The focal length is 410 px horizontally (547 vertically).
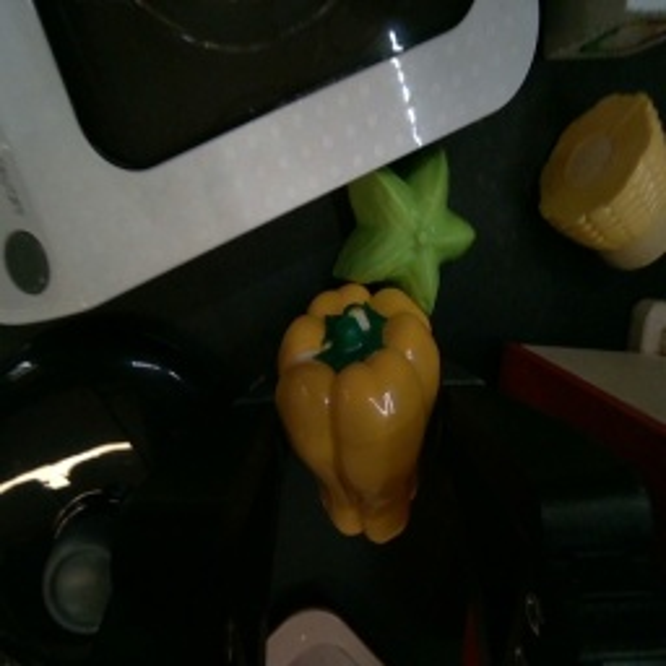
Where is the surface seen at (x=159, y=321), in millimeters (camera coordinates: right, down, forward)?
(-62, -3, 145)

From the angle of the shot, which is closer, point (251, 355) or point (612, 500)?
point (612, 500)

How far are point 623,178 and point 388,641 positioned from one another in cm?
16.2

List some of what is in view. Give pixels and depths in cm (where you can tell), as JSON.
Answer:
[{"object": "yellow chunk", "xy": [612, 180], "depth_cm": 13.3}, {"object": "squash", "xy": [362, 420], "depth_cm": 10.4}, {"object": "white scale", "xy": [235, 133]}, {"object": "black pot lid", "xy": [79, 524]}, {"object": "green star", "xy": [401, 232], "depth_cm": 13.2}]

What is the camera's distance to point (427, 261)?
0.441 ft

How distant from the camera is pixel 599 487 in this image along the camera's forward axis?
0.236 feet

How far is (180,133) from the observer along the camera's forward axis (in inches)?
5.03

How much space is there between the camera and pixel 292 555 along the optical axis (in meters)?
0.17

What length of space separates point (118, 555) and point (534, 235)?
0.541ft

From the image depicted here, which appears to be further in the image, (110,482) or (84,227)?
(110,482)

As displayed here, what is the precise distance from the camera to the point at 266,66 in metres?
0.13

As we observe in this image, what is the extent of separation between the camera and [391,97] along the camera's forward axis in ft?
0.40

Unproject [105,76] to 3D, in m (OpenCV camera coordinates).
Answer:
(-0.070, -0.058, 0.122)

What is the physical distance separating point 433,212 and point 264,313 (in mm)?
66

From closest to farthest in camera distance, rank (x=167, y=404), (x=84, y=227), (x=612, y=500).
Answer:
1. (x=612, y=500)
2. (x=84, y=227)
3. (x=167, y=404)

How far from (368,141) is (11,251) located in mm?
99

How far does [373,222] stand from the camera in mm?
137

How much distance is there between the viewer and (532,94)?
159 millimetres
